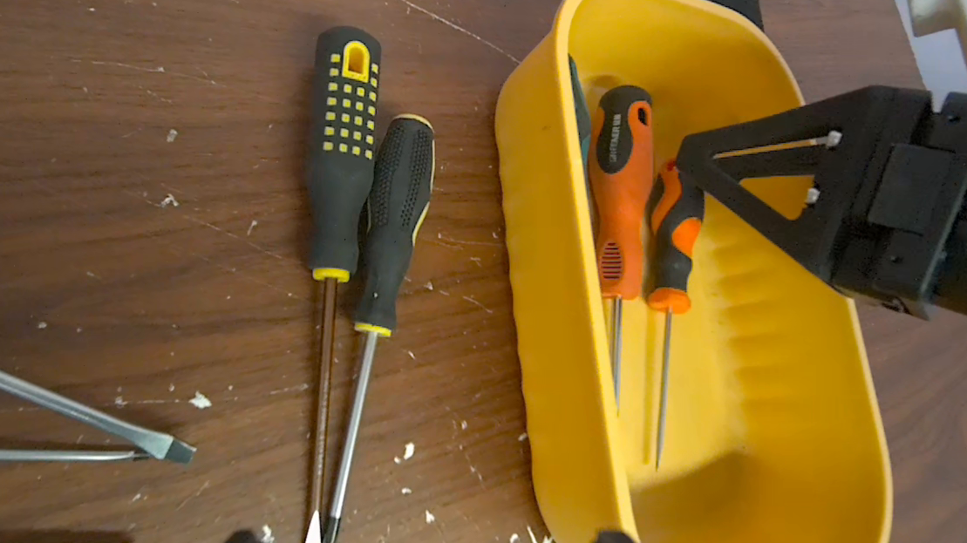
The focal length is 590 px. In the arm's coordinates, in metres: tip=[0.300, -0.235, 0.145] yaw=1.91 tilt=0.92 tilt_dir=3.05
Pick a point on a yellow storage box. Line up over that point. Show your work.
Yellow storage box: at (762, 511)
Where the gripper would land: (246, 481)
Error right in the image ≈ 0.243 m
Error up in the image ≈ -0.020 m
Image right, in the arm's axes = (cos(yaw), sin(yaw)) = (cos(1.91), sin(1.91)) = (-0.333, 0.943)
Image up, in the arm's axes = (-sin(yaw), cos(yaw)) = (-0.943, -0.333)
Move = error right × image right + error up × image up = 0.243 × (-0.333, 0.943) + (-0.020) × (-0.943, -0.333) = (-0.062, 0.236) m
Target = tip + move = (0.300, -0.235) + (-0.062, 0.236) = (0.238, 0.001) m
Length of the move = √((-0.062)² + 0.236²) = 0.244 m
Lined up already (within 0.02 m)? 0.244 ≥ 0.02, so no
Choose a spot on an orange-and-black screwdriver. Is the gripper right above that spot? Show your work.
Orange-and-black screwdriver: at (623, 137)
Where the gripper would land: (246, 481)
Error right in the image ≈ 0.159 m
Error up in the image ≈ 0.141 m
Image right, in the arm's axes = (cos(yaw), sin(yaw)) = (cos(1.91), sin(1.91)) = (-0.333, 0.943)
Image up, in the arm's axes = (-sin(yaw), cos(yaw)) = (-0.943, -0.333)
Move = error right × image right + error up × image up = 0.159 × (-0.333, 0.943) + 0.141 × (-0.943, -0.333) = (-0.186, 0.103) m
Target = tip + move = (0.300, -0.235) + (-0.186, 0.103) = (0.114, -0.132) m
Length of the move = √((-0.186)² + 0.103²) = 0.213 m
Lined up (within 0.02 m)? 0.213 ≥ 0.02, so no
